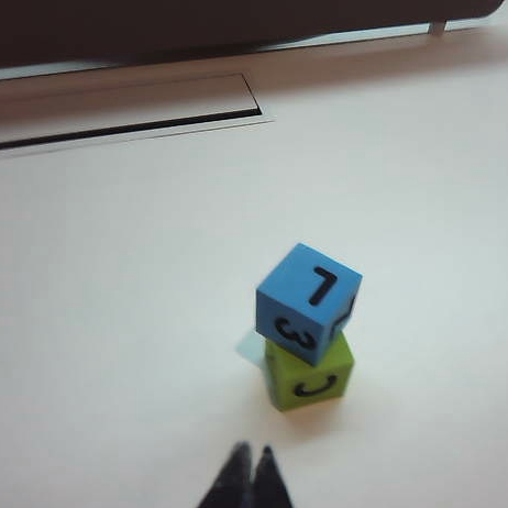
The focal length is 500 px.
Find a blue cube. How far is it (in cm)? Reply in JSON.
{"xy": [306, 299], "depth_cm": 30.6}
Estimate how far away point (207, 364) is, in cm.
38.4
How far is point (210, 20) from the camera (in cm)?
62.1
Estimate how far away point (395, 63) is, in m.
0.70
